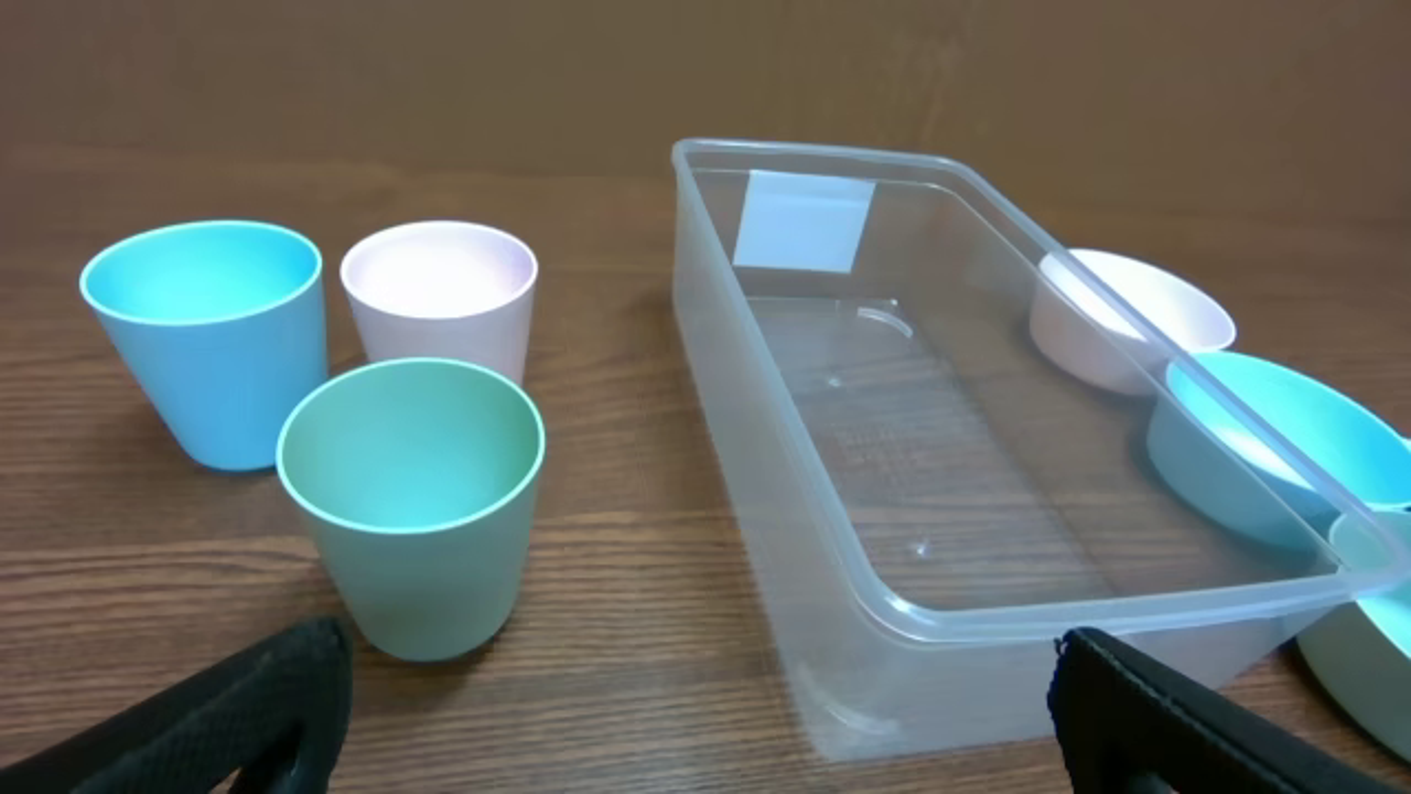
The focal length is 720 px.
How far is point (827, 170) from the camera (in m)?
0.42
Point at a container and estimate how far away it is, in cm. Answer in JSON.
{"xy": [966, 526], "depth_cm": 34.0}
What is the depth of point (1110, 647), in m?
0.09
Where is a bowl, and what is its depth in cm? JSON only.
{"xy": [1090, 340], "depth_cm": 33.6}
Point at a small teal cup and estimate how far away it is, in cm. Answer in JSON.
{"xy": [203, 294], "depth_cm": 29.7}
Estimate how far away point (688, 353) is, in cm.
41.0
